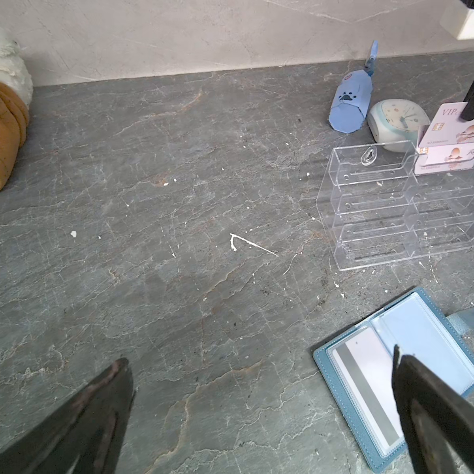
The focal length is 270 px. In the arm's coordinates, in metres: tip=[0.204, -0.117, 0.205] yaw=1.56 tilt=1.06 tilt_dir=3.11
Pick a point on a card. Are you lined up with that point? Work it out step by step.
Card: pixel (449, 130)
Spot straight below the gripper: (256, 404)
Offset right in the picture ≈ 0.230 m
Offset up in the picture ≈ 0.257 m
Picture right, in the arm's axes = (cos(yaw), sin(yaw)) = (cos(1.56), sin(1.56)) = (0.011, 1.000)
Picture up, in the arm's axes = (-sin(yaw), cos(yaw)) = (-1.000, 0.011)
Move = offset right × picture right + offset up × picture up = 0.230 × (0.011, 1.000) + 0.257 × (-1.000, 0.011) = (-0.254, 0.233) m
Goal = tip + move = (0.204, -0.117) + (-0.254, 0.233) = (-0.050, 0.116) m
Distance to move = √((-0.254)² + 0.233²) = 0.345 m
Lined up (within 0.02 m)? 0.345 ≥ 0.02, so no
